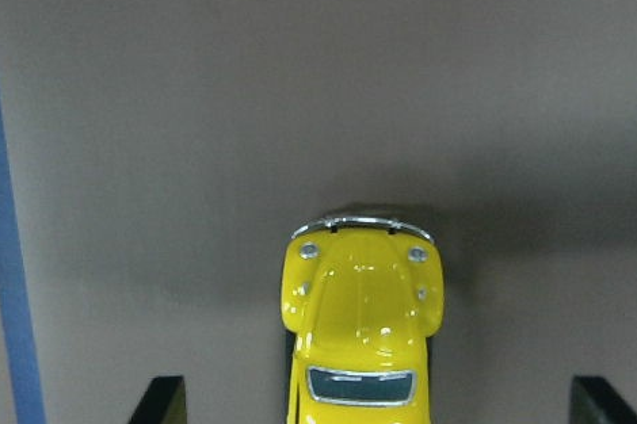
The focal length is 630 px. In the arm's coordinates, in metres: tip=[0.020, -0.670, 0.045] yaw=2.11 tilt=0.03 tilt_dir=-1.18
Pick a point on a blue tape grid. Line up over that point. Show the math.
Blue tape grid: pixel (294, 42)
Going straight down, the gripper lands at: (371, 373)
Gap right in the image ≈ -0.021 m
Gap up in the image ≈ 0.092 m
Image right, in the arm's axes = (cos(yaw), sin(yaw)) = (cos(2.11), sin(2.11)) = (-0.513, 0.858)
Image up, in the arm's axes = (-sin(yaw), cos(yaw)) = (-0.858, -0.513)
Move = gap right × image right + gap up × image up = -0.021 × (-0.513, 0.858) + 0.092 × (-0.858, -0.513) = (-0.068, -0.065) m
Target = tip + move = (0.020, -0.670) + (-0.068, -0.065) = (-0.048, -0.735) m
Distance to move = √((-0.068)² + (-0.065)²) = 0.094 m
Lined up already (within 0.02 m)? 0.094 ≥ 0.02, so no
